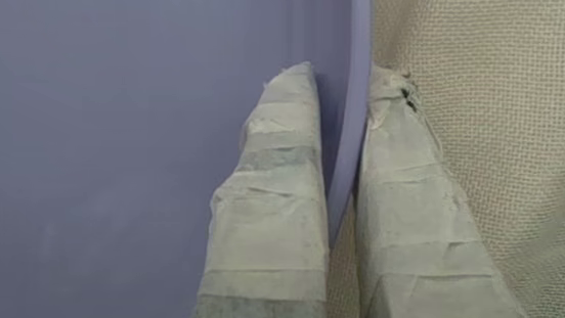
How far does the camera sit from point [523, 191]? Answer in a sentence.
Point [523, 191] sits about 12.9 cm away.
closer one? point [133, 209] / point [554, 315]
Answer in a sentence.
Point [554, 315] is closer to the camera.
Find the depth of point [52, 39]. Answer in a sentence.
Point [52, 39] sits about 15.8 cm away.
What's the as-the-crow-flies distance from point [328, 12] to point [554, 315]? Tell me briefly.
Around 7.5 cm.
Measure the straight-line distance from point [117, 74] to point [133, 209]. Answer in a sentence.
The distance is about 3.2 cm.
Guess how far point [57, 308] is from the lens. Answer in a sentence.
That's 16.1 cm.
Estimate the distance from the camera to point [328, 12]. Answer in a sentence.
That's 12.6 cm.
From the camera, how far is point [117, 74]? Tell me briefly.
15.4 cm from the camera.
